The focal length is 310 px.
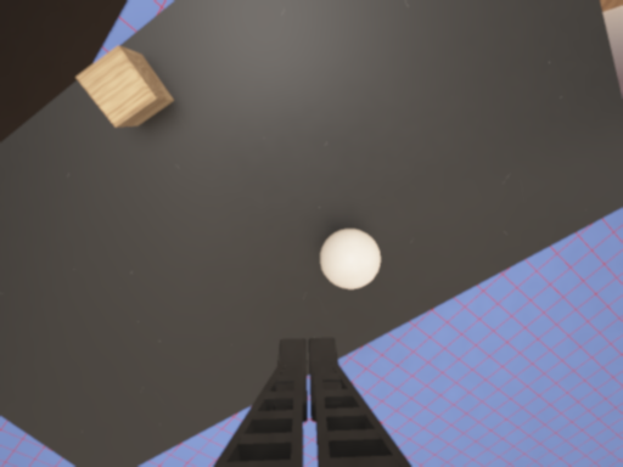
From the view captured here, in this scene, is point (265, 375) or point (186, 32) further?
point (265, 375)

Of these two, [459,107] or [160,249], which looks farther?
[160,249]

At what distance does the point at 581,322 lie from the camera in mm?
287

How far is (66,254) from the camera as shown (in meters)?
0.235

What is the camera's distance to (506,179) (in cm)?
23.2

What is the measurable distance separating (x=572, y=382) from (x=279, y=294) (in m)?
0.312

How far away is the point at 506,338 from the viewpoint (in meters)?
0.289

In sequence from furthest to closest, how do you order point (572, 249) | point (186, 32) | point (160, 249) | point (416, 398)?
1. point (416, 398)
2. point (572, 249)
3. point (160, 249)
4. point (186, 32)

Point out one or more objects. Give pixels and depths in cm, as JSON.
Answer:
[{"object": "cube", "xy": [124, 88], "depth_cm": 17.1}, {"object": "ball", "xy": [349, 258], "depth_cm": 20.3}]

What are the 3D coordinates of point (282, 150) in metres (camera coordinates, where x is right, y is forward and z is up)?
(-0.020, 0.216, 0.058)

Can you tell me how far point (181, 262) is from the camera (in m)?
0.242

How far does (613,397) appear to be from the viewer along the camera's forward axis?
12.78 inches

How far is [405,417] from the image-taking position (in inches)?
12.60

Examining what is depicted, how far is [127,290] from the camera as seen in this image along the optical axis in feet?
0.816

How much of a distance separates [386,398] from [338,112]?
0.271 metres

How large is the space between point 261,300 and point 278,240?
57mm

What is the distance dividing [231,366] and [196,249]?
0.384ft

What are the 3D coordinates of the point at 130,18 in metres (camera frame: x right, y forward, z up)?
(-0.109, 0.187, 0.129)
